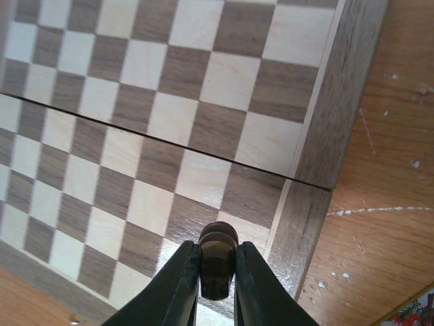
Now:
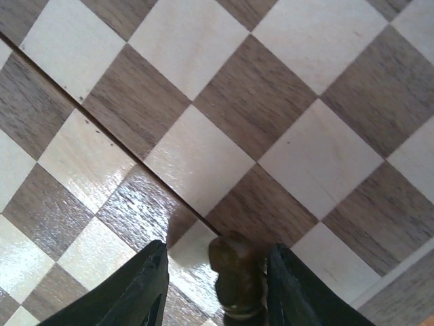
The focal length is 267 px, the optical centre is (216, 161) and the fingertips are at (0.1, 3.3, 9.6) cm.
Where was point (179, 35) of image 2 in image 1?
[139, 65]
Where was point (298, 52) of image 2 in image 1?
[191, 38]
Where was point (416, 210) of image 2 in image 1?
[295, 74]
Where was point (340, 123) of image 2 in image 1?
[228, 56]
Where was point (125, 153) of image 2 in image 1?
[138, 135]
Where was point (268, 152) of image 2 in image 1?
[202, 92]
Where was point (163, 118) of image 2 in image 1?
[147, 106]
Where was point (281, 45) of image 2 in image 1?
[182, 40]
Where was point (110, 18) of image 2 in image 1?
[109, 77]
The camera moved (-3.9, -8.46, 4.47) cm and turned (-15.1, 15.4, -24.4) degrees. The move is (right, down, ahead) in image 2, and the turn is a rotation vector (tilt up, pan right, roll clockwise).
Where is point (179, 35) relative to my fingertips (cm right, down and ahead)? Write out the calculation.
In image 1: (139, 65)
Lens distortion: small
Without the rotation = (139, 65) rotated by (15.1, -15.4, 24.4) degrees = (114, -90)
Disparity in y = -90 − 35 = -125 px
Pixels from centre = -90 − 161 = -251 px
Depth = (focal length × move down − pixels from centre × move ahead) ÷ disparity = (267 × (-8.46) − (-251) × 4.47) ÷ (-125) = (-2258.82 − (-1121.97)) ÷ (-125) = -1136.85 ÷ (-125) = 9.1 cm
Right of the camera = (x − centre x) × depth ÷ focal length = (179 − 216) × 9.1 ÷ 267 = -1.3 cm
Down from the camera = (y − centre y) × depth ÷ focal length = (35 − 161) × 9.1 ÷ 267 = -4.3 cm
Offset = (right, down, depth) − fingertips = (-1.3, -4.3, 9.1) − (0.1, 3.3, 9.6) = (-1.4, -7.6, -0.5) cm
Between the fingers? no
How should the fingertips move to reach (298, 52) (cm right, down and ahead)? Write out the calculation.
In image 1: (191, 38)
Lens distortion: small
Without the rotation = (191, 38) rotated by (15.1, -15.4, 24.4) degrees = (190, -83)
Disparity in y = -83 − 52 = -135 px
Pixels from centre = -83 − 161 = -244 px
Depth = (focal length × move down − pixels from centre × move ahead) ÷ disparity = (267 × (-8.46) − (-244) × 4.47) ÷ (-135) = (-2258.82 − (-1090.68)) ÷ (-135) = -1168.14 ÷ (-135) = 8.7 cm
Right of the camera = (x − centre x) × depth ÷ focal length = (298 − 216) × 8.7 ÷ 267 = 2.7 cm
Down from the camera = (y − centre y) × depth ÷ focal length = (52 − 161) × 8.7 ÷ 267 = -3.6 cm
Offset = (right, down, depth) − fingertips = (2.7, -3.6, 8.7) − (0.1, 3.3, 9.6) = (2.6, -6.9, -0.9) cm
Between the fingers? no
